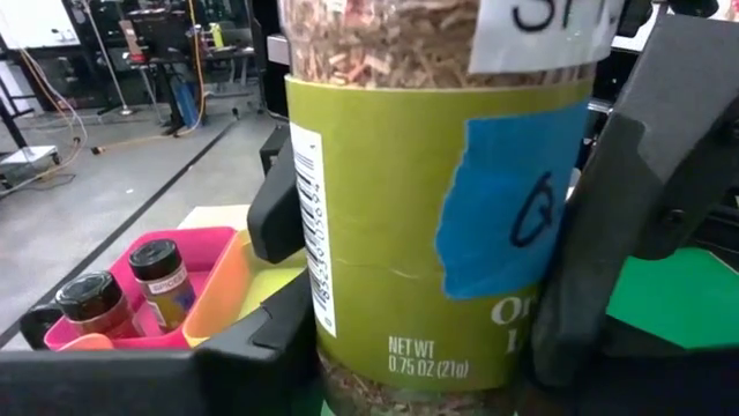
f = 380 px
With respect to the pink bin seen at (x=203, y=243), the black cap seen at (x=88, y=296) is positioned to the left in the frame.
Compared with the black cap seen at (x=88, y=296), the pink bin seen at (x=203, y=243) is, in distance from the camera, farther.
